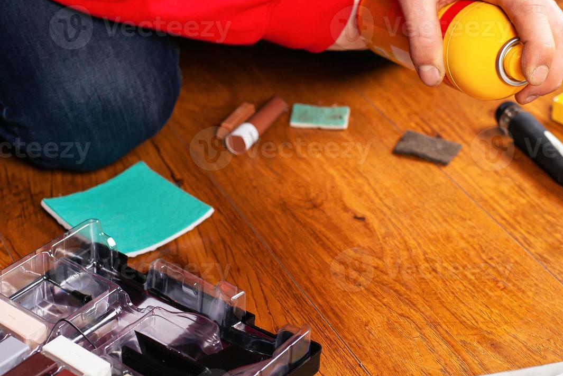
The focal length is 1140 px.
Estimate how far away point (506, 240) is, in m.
0.91
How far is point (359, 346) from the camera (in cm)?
81.6
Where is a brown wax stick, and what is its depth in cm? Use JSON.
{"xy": [256, 126], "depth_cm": 98.9}
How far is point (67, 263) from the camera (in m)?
0.80
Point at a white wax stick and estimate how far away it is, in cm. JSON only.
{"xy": [79, 359], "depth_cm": 73.2}
